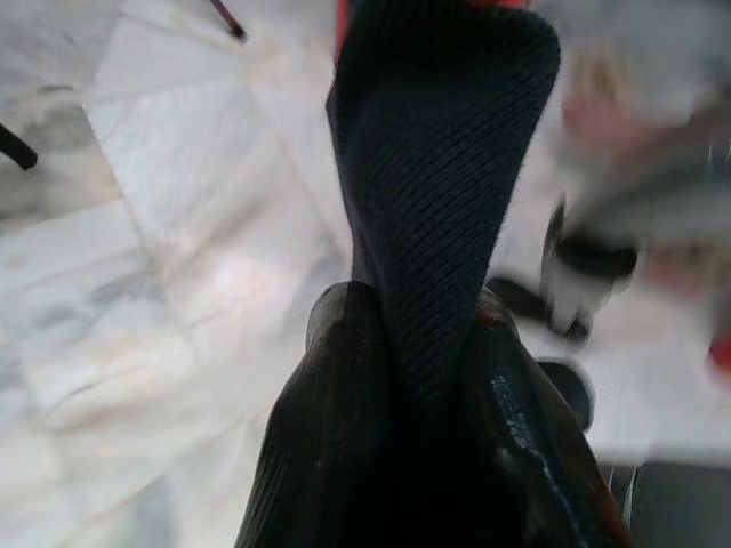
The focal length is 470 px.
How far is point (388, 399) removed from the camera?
0.190 ft

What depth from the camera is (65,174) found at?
2.892 feet

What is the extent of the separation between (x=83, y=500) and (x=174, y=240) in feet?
1.450

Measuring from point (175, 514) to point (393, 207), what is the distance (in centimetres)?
80.7

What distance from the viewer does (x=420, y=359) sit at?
61 millimetres

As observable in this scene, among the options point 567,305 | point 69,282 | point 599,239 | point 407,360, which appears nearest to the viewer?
point 407,360

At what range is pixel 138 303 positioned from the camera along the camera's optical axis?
0.800 m

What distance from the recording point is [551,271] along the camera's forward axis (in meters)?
0.542

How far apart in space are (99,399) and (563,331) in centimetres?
77.1

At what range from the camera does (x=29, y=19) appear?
0.971 meters

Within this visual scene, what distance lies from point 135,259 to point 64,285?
135 mm

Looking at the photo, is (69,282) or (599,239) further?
(69,282)

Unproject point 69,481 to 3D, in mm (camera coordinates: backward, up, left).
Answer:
(-731, -333, 477)

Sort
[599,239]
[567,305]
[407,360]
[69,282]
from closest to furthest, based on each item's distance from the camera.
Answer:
[407,360] < [599,239] < [567,305] < [69,282]

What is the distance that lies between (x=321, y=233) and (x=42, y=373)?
53.0 centimetres

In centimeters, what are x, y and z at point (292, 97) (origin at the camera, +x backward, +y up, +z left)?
(-88.8, 33.7, 14.5)

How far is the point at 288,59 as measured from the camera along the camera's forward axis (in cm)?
91.0

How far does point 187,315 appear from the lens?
0.787m

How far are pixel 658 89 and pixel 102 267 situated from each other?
45.99 inches

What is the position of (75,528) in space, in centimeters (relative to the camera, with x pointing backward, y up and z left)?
(-71.2, -39.7, 45.4)

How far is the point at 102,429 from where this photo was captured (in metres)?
0.748

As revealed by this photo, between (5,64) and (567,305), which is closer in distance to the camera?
(567,305)
